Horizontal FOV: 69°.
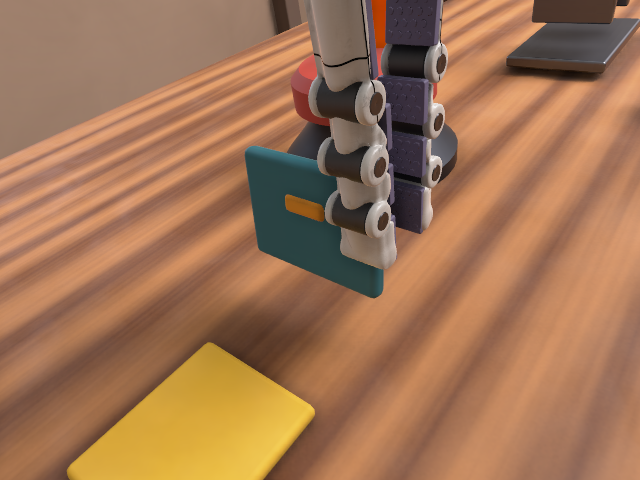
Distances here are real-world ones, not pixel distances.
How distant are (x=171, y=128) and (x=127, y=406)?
0.380m

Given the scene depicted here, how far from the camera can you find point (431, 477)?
0.637ft

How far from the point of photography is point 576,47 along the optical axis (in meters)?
0.511

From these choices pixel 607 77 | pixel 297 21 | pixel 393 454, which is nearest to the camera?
pixel 393 454

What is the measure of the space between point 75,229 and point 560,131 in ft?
1.394

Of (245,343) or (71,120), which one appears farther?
(71,120)

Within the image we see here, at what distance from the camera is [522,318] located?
252 millimetres

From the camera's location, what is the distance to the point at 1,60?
4.679 ft

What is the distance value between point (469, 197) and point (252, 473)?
24.3 centimetres

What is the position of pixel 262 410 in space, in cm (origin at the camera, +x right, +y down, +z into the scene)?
(-2.7, 8.1, 22.2)

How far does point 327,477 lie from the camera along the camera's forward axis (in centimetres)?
20.0

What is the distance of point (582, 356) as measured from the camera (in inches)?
8.99

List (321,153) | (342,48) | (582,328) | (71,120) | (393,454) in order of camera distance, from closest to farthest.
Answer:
(342,48) < (321,153) < (393,454) < (582,328) < (71,120)

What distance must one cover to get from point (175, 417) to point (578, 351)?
20.0 cm

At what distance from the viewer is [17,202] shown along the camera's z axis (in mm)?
453

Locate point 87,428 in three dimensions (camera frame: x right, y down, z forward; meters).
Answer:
(-0.118, 0.096, 0.238)

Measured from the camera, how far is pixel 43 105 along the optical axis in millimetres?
1551

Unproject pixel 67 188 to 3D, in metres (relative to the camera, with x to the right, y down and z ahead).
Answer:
(-0.249, -0.051, 0.462)

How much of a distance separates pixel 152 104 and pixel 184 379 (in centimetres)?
48.5

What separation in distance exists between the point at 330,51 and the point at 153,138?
432 mm

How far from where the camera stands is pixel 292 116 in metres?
0.522

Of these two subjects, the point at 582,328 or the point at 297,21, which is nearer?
the point at 582,328

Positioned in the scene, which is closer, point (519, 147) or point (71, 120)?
point (519, 147)
